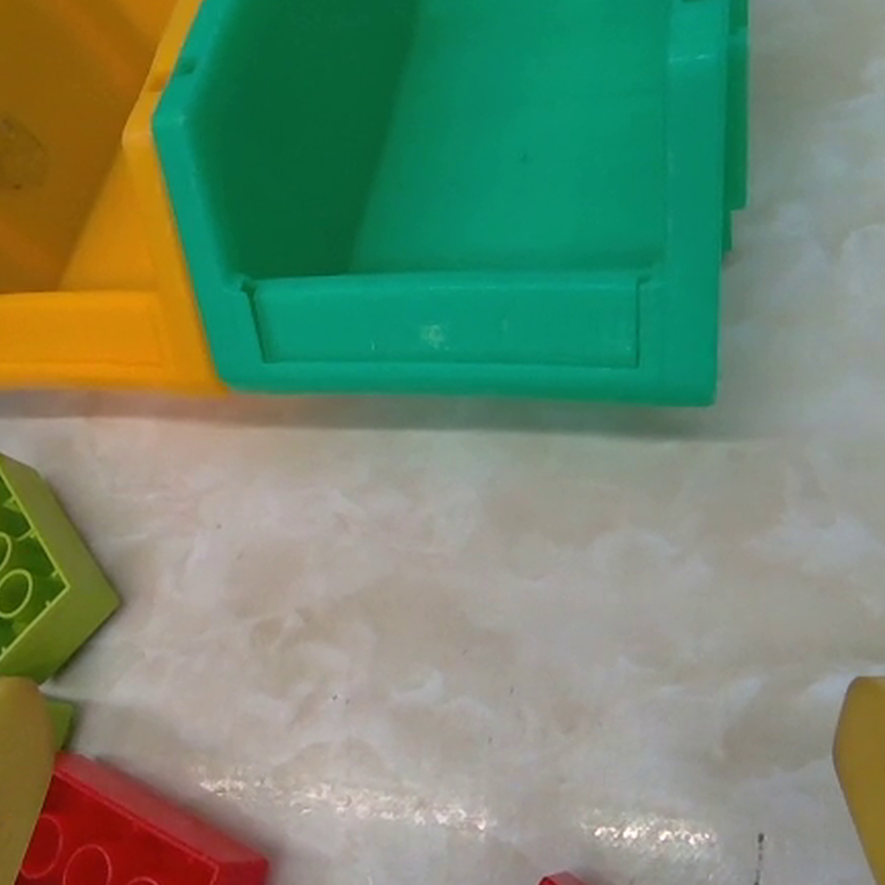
In photo terms, if a rope tied to the orange bin located at (33, 336) is pulled rightwards, does the orange bin located at (33, 336) move away from the centre or toward the centre? Answer: toward the centre
If one arm comes in from the left edge of the photo and another from the right, which arm is nearer to the lime brick located at (13, 561), left or right? Answer: left
Would the lime brick located at (13, 561) have to move rightward in the picture to reach its centre? Answer: yes
